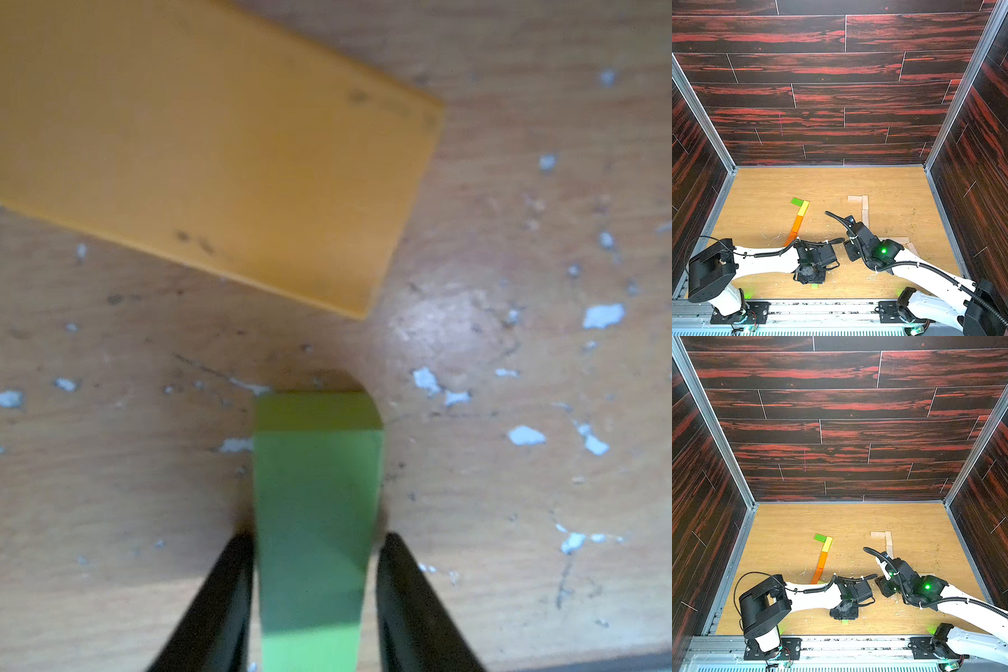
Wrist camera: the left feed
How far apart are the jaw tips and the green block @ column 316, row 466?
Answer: 3.7 cm.
